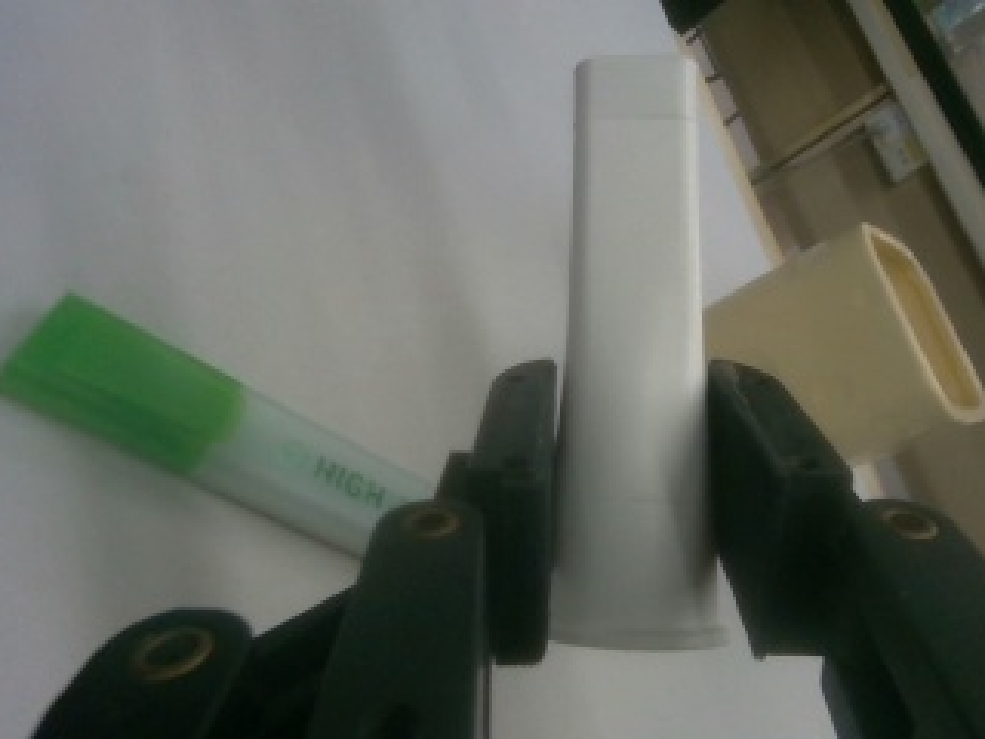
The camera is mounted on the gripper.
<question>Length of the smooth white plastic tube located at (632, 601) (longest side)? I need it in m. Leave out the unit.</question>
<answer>0.076</answer>
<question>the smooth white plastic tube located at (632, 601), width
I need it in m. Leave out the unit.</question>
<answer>0.016</answer>
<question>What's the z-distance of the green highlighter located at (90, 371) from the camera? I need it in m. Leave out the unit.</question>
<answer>0.134</answer>
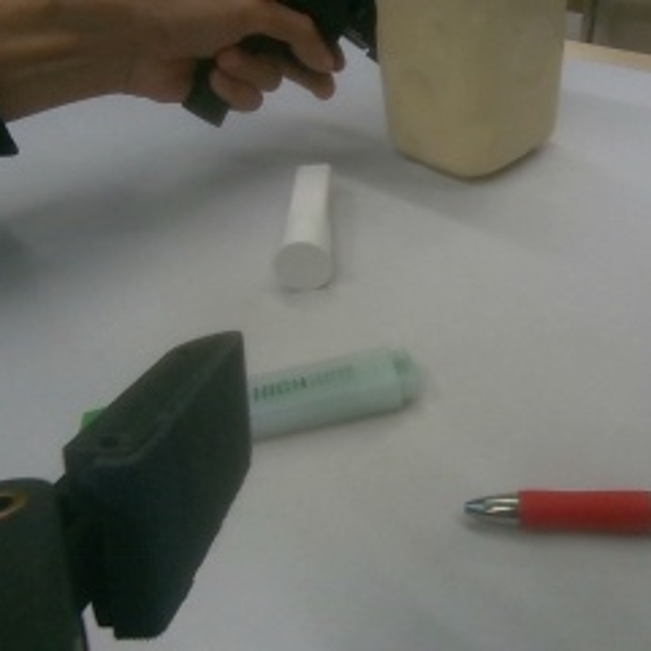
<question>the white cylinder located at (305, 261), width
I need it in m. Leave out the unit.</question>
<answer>0.020</answer>
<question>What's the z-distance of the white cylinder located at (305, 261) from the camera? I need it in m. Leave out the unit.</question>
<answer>0.268</answer>
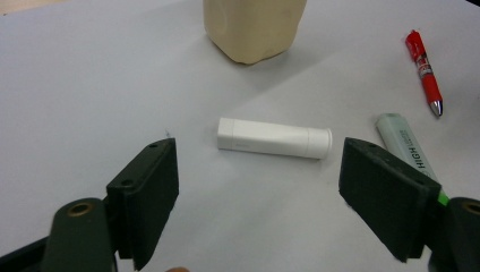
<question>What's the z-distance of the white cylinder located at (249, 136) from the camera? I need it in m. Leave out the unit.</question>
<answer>0.190</answer>
